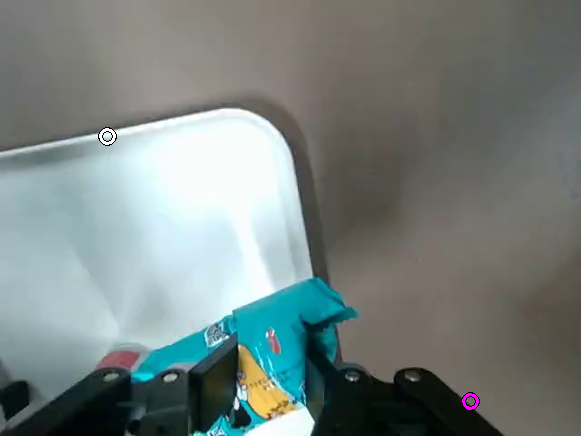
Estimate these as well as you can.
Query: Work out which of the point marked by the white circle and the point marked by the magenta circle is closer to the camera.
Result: The point marked by the white circle
